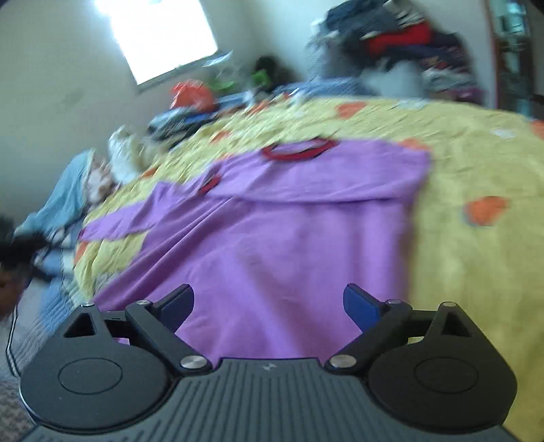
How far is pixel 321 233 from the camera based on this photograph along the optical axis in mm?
308

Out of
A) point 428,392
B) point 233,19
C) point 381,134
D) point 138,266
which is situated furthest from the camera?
point 233,19

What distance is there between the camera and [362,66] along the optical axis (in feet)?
5.345

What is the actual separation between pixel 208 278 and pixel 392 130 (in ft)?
1.551

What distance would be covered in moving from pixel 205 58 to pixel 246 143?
233.0cm

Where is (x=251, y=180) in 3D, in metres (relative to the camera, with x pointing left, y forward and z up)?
(0.032, 0.450, 0.086)

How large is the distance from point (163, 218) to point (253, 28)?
126.53 inches

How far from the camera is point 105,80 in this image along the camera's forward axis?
1623 millimetres

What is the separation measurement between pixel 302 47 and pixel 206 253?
291.5 centimetres

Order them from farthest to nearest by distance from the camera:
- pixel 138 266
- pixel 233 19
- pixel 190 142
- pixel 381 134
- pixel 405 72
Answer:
pixel 233 19
pixel 405 72
pixel 190 142
pixel 381 134
pixel 138 266

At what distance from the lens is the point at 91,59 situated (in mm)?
1444

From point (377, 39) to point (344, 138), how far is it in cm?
163.3

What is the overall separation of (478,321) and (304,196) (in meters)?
0.282

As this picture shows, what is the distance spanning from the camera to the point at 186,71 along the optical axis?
214.2 centimetres

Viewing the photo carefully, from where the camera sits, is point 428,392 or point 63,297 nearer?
point 428,392

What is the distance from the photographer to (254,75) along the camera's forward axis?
2470 mm

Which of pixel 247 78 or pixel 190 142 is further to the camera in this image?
pixel 247 78

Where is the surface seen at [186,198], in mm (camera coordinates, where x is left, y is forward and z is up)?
(175, 516, 64)

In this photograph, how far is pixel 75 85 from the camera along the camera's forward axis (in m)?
1.429

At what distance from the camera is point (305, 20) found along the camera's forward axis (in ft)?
6.695

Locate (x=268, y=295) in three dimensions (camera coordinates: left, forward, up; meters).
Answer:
(0.001, 0.258, -0.070)

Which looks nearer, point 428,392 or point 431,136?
point 428,392

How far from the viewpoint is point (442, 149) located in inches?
14.27
